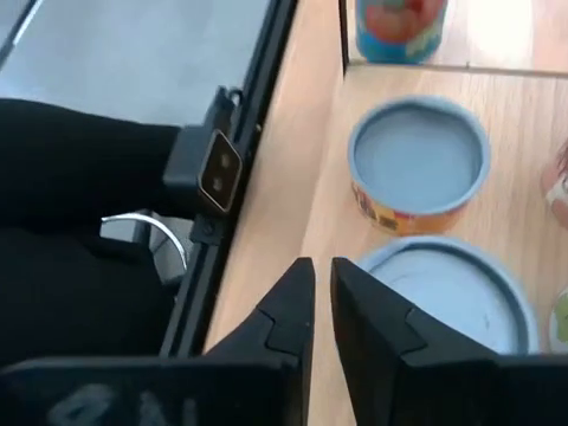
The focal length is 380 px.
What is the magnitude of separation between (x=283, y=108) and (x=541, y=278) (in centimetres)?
21.4

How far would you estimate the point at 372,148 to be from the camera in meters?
0.19

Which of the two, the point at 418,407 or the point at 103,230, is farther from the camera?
the point at 103,230

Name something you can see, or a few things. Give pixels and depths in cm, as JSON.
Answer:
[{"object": "blue-topped can", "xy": [447, 309], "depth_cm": 13.2}]

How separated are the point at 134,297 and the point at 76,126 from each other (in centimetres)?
26.0

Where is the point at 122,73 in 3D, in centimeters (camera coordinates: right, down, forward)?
(-64.0, -55.1, 151.1)

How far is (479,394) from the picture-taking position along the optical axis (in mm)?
39

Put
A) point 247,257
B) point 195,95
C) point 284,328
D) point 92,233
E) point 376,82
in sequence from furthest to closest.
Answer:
point 195,95
point 92,233
point 247,257
point 376,82
point 284,328

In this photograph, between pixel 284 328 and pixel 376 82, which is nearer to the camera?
pixel 284 328

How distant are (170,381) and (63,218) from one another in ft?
1.96

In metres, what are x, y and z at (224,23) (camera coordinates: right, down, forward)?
(-0.236, -0.750, 1.500)

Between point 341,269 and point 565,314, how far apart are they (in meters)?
0.12

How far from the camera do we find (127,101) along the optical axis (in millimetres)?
1446

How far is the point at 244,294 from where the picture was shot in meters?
0.25

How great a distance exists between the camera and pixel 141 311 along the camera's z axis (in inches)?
18.63

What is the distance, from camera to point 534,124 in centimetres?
20.6

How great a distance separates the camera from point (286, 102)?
310 mm

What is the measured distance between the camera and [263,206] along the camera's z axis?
0.911 ft
